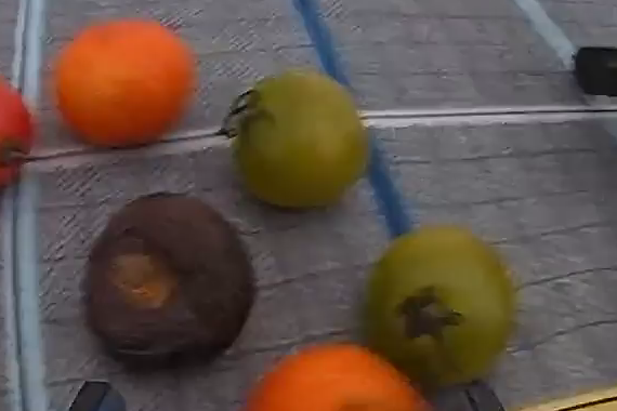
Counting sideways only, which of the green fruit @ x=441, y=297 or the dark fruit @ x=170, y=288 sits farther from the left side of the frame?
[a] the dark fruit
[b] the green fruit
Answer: [b]
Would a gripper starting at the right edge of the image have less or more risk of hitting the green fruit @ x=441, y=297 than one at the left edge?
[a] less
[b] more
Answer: [b]
